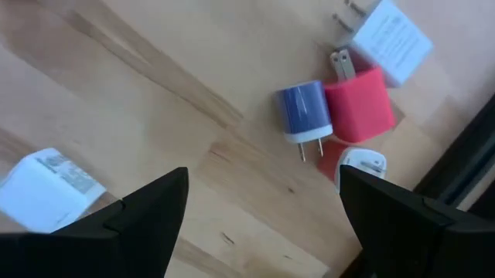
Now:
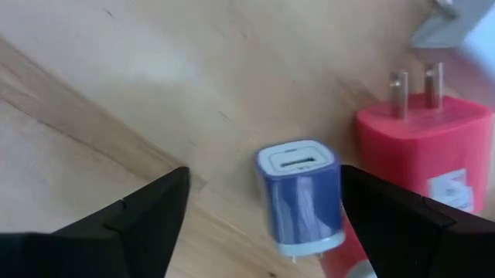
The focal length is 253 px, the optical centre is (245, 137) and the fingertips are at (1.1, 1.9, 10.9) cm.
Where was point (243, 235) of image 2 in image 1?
[268, 156]
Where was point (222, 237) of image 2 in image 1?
[254, 157]
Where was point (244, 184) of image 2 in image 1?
[267, 115]
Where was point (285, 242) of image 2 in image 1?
[294, 132]
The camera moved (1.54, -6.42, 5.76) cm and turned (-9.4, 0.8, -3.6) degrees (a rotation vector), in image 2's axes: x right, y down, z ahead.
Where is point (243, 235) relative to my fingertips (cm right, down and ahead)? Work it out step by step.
In image 1: (268, 156)
Lens distortion: small
Corrected for the turn = (268, 156) rotated by (9.4, -0.8, 3.6) degrees = (265, 116)
Disparity in y = 116 - 235 = -119 px
Pixels from centre = 116 - 137 = -21 px
Depth = (focal length * move down - pixels from centre * move ahead) / disparity = (253 * (-6.42) - (-21) * 5.76) / (-119) = (-1624.26 - (-120.96)) / (-119) = -1503.3 / (-119) = 12.6 cm
Right of the camera = (x - centre x) * depth / focal length = (243 - 245) * 12.6 / 253 = -0.1 cm
Down from the camera = (y - centre y) * depth / focal length = (235 - 137) * 12.6 / 253 = 4.9 cm
Offset = (right, down, depth) - fingertips = (-0.1, 4.9, 12.6) - (1.1, 1.9, 10.9) = (-1.2, 3.0, 1.7) cm
Between the fingers? no
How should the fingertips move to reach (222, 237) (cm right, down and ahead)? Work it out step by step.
In image 1: (254, 157)
Lens distortion: small
Corrected for the turn = (254, 157) rotated by (9.4, -0.8, 3.6) degrees = (250, 116)
Disparity in y = 116 - 237 = -121 px
Pixels from centre = 116 - 137 = -21 px
Depth = (focal length * move down - pixels from centre * move ahead) / disparity = (253 * (-6.42) - (-21) * 5.76) / (-121) = (-1624.26 - (-120.96)) / (-121) = -1503.3 / (-121) = 12.4 cm
Right of the camera = (x - centre x) * depth / focal length = (222 - 245) * 12.4 / 253 = -1.1 cm
Down from the camera = (y - centre y) * depth / focal length = (237 - 137) * 12.4 / 253 = 4.9 cm
Offset = (right, down, depth) - fingertips = (-1.1, 4.9, 12.4) - (1.1, 1.9, 10.9) = (-2.2, 3.0, 1.5) cm
Between the fingers? no
